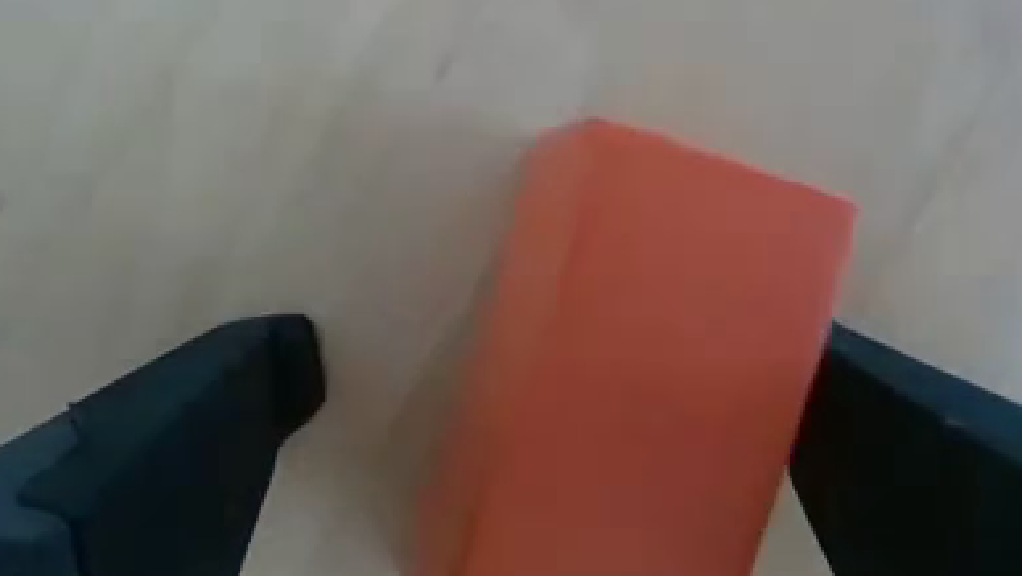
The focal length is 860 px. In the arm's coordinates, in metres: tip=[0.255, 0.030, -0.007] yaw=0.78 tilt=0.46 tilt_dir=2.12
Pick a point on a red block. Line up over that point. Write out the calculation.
Red block: at (643, 389)
Going straight down, the gripper lands at: (516, 358)
Gap right in the image ≈ 0.008 m
Gap up in the image ≈ -0.001 m
Image right, in the arm's axes = (cos(yaw), sin(yaw)) = (cos(0.78), sin(0.78)) = (0.711, 0.703)
Image up, in the arm's axes = (-sin(yaw), cos(yaw)) = (-0.703, 0.711)
Move = gap right * image right + gap up * image up = 0.008 * (0.711, 0.703) + (-0.001) * (-0.703, 0.711) = (0.006, 0.005) m
Goal = tip + move = (0.255, 0.030) + (0.006, 0.005) = (0.261, 0.035) m
Length of the move = sqrt(0.006^2 + 0.005^2) = 0.008 m
Lined up before the move (within 0.02 m)? 0.008 < 0.02, so yes
